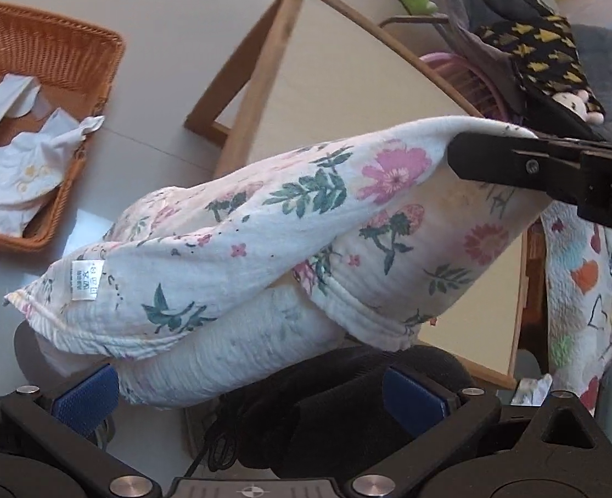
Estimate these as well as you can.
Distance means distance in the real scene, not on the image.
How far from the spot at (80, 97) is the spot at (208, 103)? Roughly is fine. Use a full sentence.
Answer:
A string stretched from the spot at (208, 103) to the spot at (80, 97) would measure 260mm.
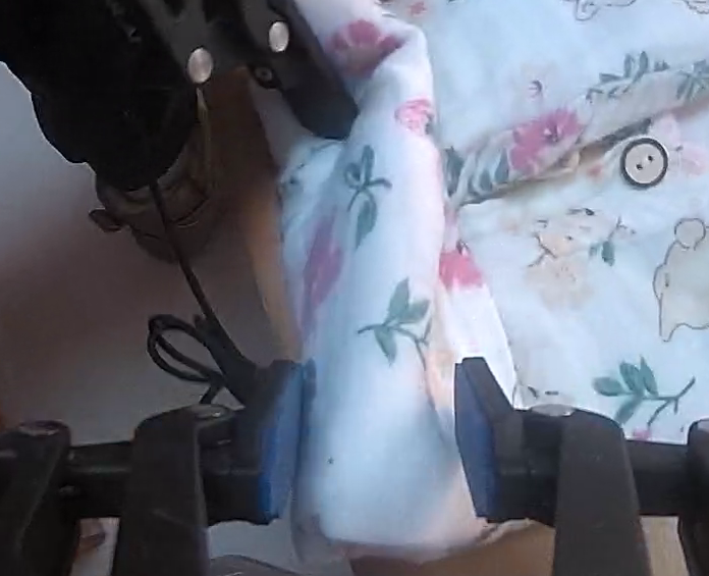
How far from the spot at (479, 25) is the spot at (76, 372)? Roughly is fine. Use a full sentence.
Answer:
A string stretched from the spot at (76, 372) to the spot at (479, 25) would measure 606mm.
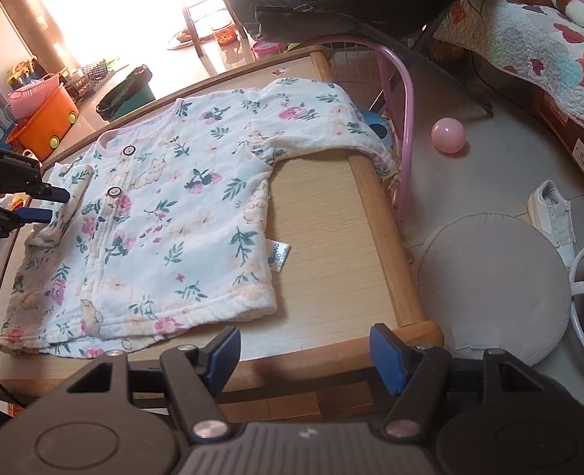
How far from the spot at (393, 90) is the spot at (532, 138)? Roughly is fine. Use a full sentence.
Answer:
A string stretched from the spot at (532, 138) to the spot at (393, 90) would measure 494mm.
